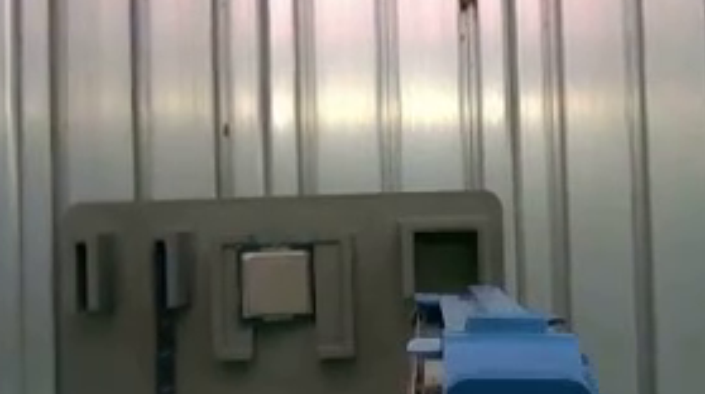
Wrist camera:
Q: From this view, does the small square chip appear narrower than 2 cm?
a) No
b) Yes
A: a
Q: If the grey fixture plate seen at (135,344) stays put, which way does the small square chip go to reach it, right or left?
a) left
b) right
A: a
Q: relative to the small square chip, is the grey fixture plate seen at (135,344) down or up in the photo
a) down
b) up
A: a
